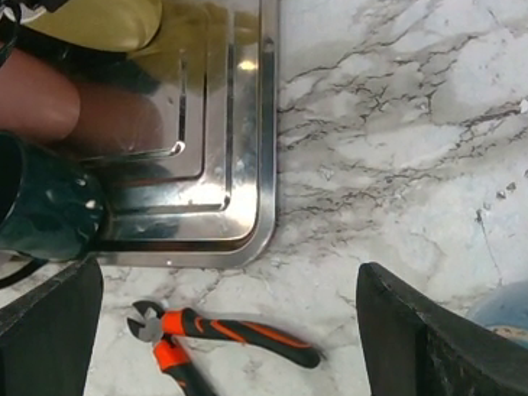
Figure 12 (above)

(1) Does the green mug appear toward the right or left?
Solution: left
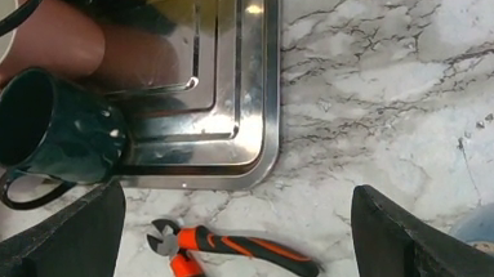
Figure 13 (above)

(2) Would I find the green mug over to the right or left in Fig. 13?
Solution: left
